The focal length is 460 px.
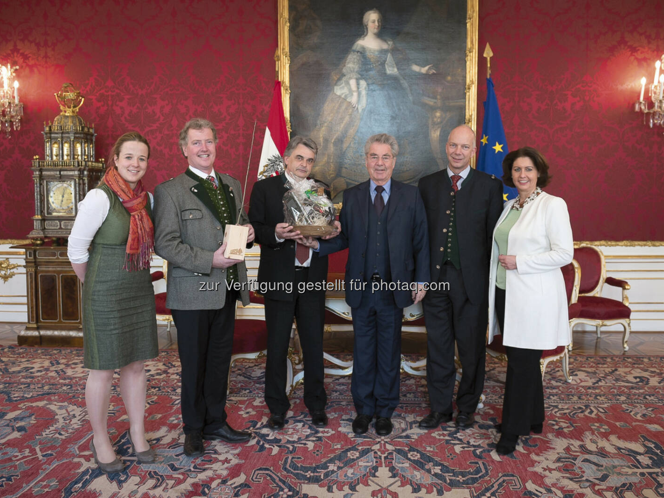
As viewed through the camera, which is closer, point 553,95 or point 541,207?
point 541,207

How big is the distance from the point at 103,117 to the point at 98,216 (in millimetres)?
4140

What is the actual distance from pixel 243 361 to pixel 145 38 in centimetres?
416

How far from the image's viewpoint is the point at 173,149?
5.80 meters

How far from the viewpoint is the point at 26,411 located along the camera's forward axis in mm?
3344

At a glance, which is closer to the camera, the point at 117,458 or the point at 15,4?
the point at 117,458

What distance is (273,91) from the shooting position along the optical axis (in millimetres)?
5643

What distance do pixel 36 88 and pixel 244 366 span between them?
14.9ft

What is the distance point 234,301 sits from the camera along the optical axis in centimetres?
281

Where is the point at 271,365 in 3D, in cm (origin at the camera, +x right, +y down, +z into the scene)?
(-40, 77, 304)

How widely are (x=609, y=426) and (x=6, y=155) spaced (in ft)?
23.1

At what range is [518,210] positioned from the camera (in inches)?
111

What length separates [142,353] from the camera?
2576 mm

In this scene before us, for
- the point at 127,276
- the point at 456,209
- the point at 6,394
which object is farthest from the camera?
the point at 6,394

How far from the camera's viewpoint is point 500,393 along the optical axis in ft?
12.2

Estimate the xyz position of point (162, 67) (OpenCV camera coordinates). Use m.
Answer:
(-2.12, -2.26, 5.74)

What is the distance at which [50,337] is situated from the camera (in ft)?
16.7

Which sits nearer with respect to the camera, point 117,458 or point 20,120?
point 117,458

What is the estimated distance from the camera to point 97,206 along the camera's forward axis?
2.33m

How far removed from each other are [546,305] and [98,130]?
556 cm

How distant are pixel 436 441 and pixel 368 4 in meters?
4.77

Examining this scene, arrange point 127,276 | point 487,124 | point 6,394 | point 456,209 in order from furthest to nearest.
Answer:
point 487,124, point 6,394, point 456,209, point 127,276

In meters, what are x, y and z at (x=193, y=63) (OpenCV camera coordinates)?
(-1.72, -2.31, 5.72)
